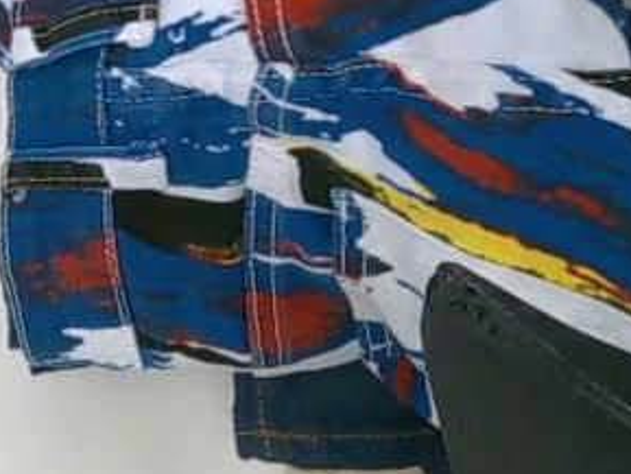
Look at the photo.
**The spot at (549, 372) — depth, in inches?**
About 4.0 in.

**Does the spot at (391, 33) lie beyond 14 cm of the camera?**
yes

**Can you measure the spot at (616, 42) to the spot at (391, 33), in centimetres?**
Close to 6.1 cm.

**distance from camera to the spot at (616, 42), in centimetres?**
The depth is 24.4 cm.

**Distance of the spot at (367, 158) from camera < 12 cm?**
no

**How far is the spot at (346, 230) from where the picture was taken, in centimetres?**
The spot at (346, 230) sits about 25.7 cm away.

